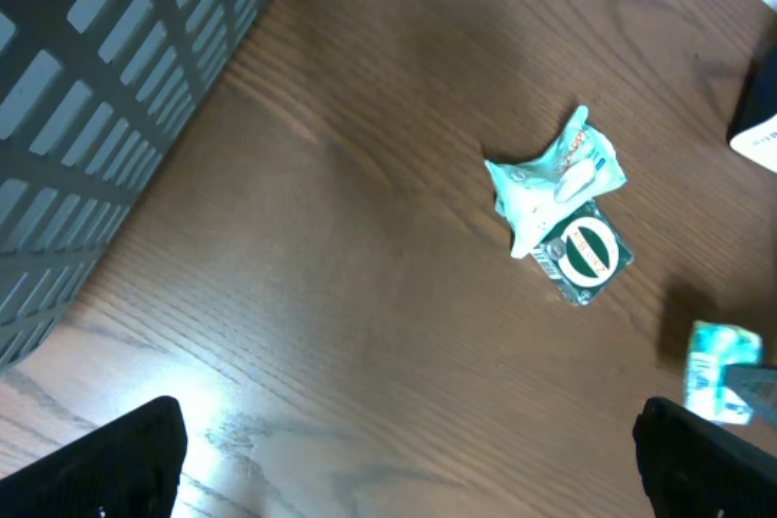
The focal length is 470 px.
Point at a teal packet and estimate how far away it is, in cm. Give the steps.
Location: (544, 186)
Endpoints: (499, 212), (612, 145)
Size in the image = √((612 − 499)² + (212 − 145)²) = 131 px
Actual size ≈ 10.7 cm
Distance = focal length × actual size / size in the image = 470 × 10.7 / 131 = 38.4 cm
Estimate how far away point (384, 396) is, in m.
0.361
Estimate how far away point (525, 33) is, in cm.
38.9
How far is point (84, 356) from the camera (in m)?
0.312
